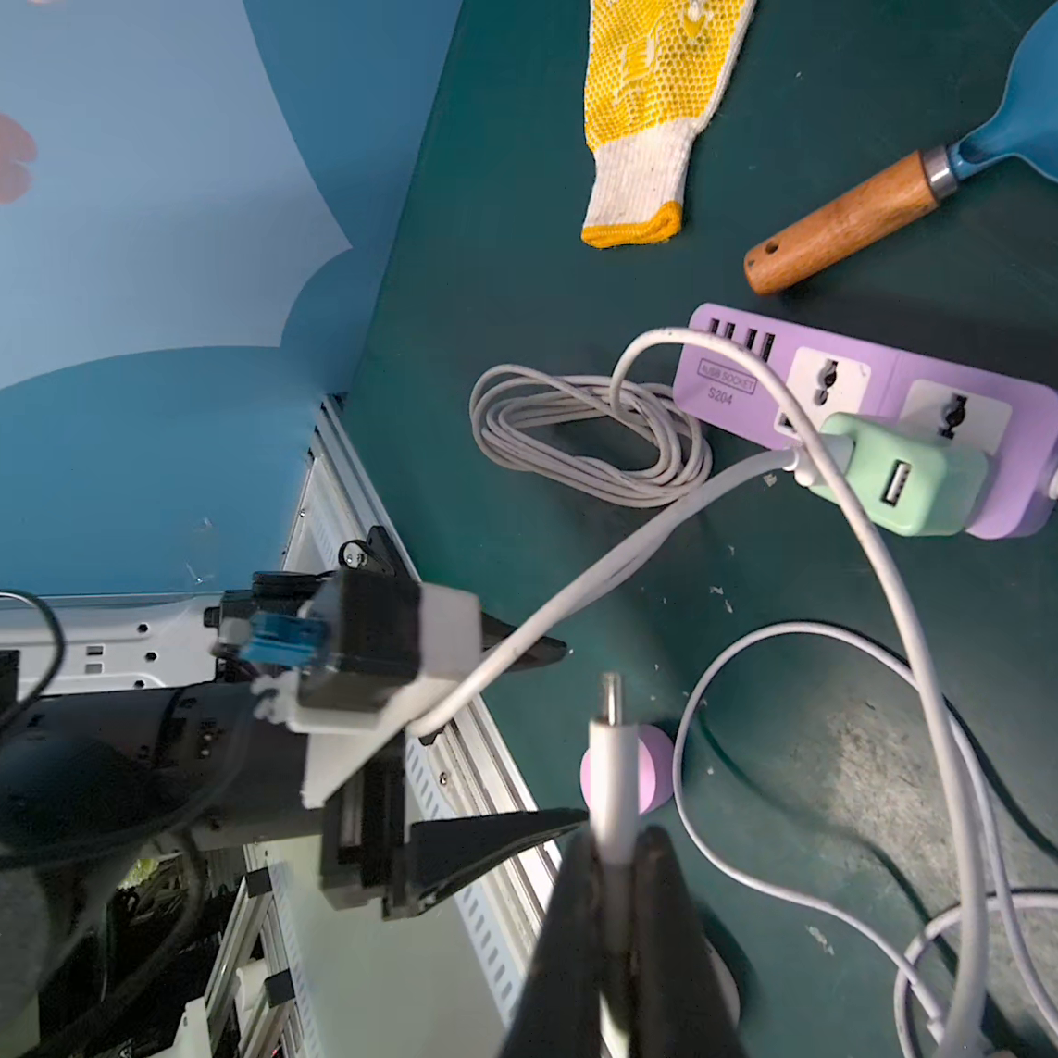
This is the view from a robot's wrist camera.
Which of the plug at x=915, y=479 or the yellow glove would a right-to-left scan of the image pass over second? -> the yellow glove
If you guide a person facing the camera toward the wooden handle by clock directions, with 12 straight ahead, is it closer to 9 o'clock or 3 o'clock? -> 9 o'clock
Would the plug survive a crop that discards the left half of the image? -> yes
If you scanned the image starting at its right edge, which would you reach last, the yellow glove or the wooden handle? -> the yellow glove
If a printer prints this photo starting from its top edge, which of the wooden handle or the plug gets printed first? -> the wooden handle
